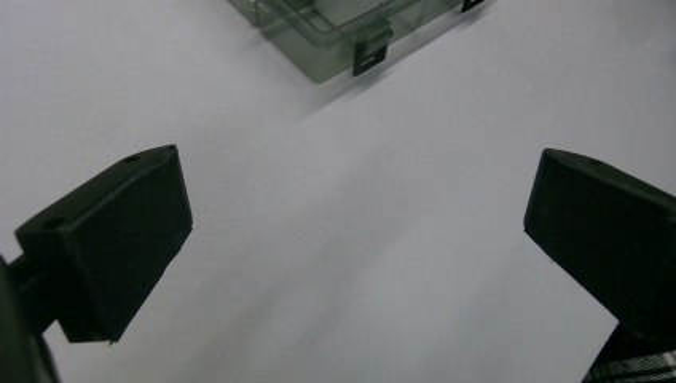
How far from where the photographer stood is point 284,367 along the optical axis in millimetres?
148

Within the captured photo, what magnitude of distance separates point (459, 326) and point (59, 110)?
0.240 meters

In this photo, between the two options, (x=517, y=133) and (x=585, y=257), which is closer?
(x=585, y=257)

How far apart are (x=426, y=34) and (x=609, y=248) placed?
0.229m

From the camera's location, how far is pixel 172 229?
3.23 inches

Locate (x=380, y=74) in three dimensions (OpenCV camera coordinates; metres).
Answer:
(0.028, -0.079, 0.234)

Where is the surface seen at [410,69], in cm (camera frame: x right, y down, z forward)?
(5.0, -8.5, 23.9)

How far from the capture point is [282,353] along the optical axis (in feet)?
0.494

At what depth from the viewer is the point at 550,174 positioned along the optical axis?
0.081m

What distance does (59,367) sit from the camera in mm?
136

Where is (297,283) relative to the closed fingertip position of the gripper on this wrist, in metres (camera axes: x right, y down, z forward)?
(-0.024, 0.048, 0.057)

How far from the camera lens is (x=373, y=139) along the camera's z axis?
20.9 cm

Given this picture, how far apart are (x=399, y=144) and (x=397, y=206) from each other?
4.2 centimetres

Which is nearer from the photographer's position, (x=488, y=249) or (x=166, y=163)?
(x=166, y=163)

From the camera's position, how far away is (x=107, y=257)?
6.2cm

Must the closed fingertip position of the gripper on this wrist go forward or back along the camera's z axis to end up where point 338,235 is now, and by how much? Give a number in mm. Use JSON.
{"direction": "forward", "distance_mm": 71}

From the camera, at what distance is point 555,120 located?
0.236m

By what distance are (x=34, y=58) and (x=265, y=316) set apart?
0.205 metres

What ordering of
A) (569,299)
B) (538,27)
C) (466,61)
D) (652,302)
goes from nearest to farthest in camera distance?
1. (652,302)
2. (569,299)
3. (466,61)
4. (538,27)

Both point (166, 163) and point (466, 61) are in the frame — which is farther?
point (466, 61)

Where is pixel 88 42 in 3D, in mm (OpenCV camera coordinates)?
(-156, -93, 214)

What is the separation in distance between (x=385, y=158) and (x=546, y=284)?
0.110 meters

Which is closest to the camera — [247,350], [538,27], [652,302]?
[652,302]

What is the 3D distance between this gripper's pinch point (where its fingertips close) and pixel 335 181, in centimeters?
8.5

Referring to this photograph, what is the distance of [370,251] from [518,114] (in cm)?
14.7

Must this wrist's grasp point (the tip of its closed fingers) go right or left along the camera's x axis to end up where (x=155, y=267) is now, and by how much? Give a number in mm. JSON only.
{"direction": "left", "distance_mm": 45}

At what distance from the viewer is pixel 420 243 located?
0.601 feet
